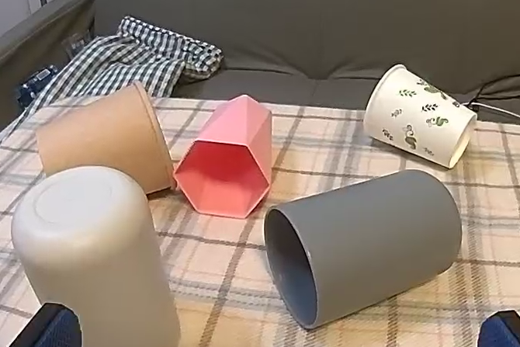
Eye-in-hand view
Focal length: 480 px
Find the distance between the pink hexagonal cup seen at <223, 173> and the camera. Answer in a sentence.

The distance between the camera and the pink hexagonal cup seen at <223, 173> comes out to 360 mm.

Find the distance between the brown cup seen at <116, 131> and the camera. Answer in a sentence.

The distance between the camera and the brown cup seen at <116, 131> comes out to 313 mm.

Find the distance between the white paper cup seen at <408, 114> and the camera. Answer in a sentence.

The distance between the camera and the white paper cup seen at <408, 114> comes out to 377 mm.

Find the distance between the grey cup seen at <344, 251> and the camera. Answer in a sentence.

The distance between the camera and the grey cup seen at <344, 251> comes out to 234 mm.

how wide the white paper cup seen at <408, 114> is? Answer in a sentence.

The white paper cup seen at <408, 114> has a width of 58 mm.

What's the overall length of the grey cup seen at <344, 251>? Answer in a sentence.

Measured end to end, the grey cup seen at <344, 251> is approximately 117 mm.

